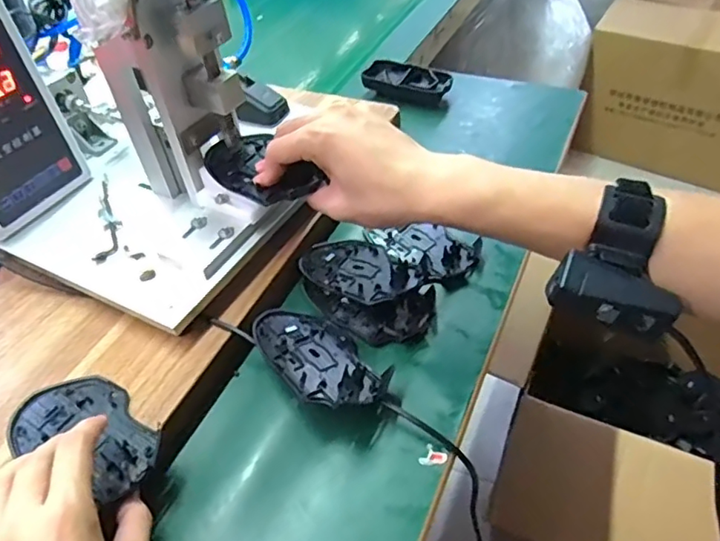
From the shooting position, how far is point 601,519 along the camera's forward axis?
0.731 m

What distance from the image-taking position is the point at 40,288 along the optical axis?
1.565 feet

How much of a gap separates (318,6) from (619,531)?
125.4cm

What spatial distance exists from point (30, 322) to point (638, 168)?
186.1cm

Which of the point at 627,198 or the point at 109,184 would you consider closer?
the point at 627,198

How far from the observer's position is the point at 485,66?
1534 mm

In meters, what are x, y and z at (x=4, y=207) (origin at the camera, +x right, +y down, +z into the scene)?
(-0.305, -0.054, 0.482)

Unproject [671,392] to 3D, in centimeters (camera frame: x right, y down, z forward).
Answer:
(60.1, 23.6, 108.4)

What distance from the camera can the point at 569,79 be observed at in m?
1.533

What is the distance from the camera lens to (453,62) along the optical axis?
1543mm

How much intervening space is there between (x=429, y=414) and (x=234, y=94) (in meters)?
0.285

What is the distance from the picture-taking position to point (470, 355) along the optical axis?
1.455 feet

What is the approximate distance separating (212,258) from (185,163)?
0.289 ft

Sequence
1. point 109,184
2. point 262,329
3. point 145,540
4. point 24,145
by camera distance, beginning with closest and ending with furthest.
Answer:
1. point 145,540
2. point 262,329
3. point 24,145
4. point 109,184

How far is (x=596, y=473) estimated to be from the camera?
0.754m

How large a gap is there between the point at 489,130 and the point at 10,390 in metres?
0.537

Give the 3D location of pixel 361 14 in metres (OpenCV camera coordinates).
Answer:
(0.003, -0.646, 1.419)

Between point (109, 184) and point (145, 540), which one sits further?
point (109, 184)

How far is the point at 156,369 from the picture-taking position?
416 mm

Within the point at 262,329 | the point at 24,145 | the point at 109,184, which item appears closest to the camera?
the point at 262,329

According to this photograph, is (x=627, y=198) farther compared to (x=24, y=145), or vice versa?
(x=24, y=145)

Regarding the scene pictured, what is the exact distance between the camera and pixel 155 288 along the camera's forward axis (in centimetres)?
43.7

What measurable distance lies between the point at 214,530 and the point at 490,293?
0.910 ft
